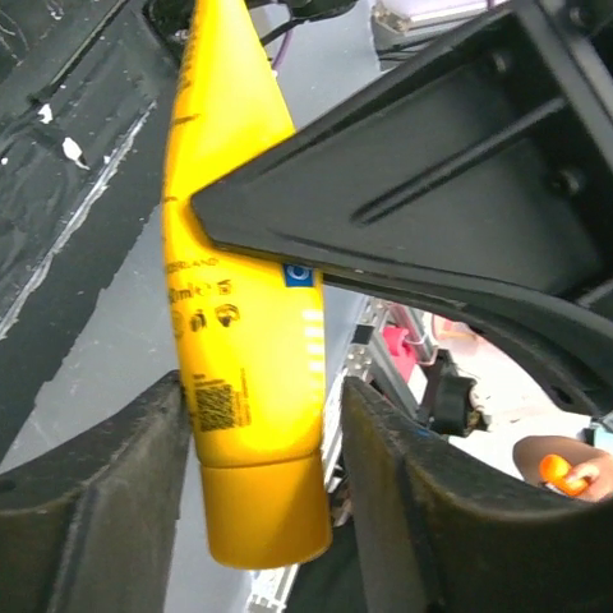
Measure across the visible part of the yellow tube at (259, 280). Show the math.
Physical size ≈ 3.5 cm
Edges: (168, 293), (318, 273)
Size in the image = sqrt((318 - 168)^2 + (293 - 273)^2) = 151 px
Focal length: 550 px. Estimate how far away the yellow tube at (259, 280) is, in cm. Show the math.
Depth = focal length * physical size / size in the image = 550 * 3.5 / 151 = 12.7 cm
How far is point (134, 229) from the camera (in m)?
0.446
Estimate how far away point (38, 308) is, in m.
0.384
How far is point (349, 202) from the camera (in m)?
0.122
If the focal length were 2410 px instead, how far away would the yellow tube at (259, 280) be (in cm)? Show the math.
Depth = focal length * physical size / size in the image = 2410 * 3.5 / 151 = 55.9 cm
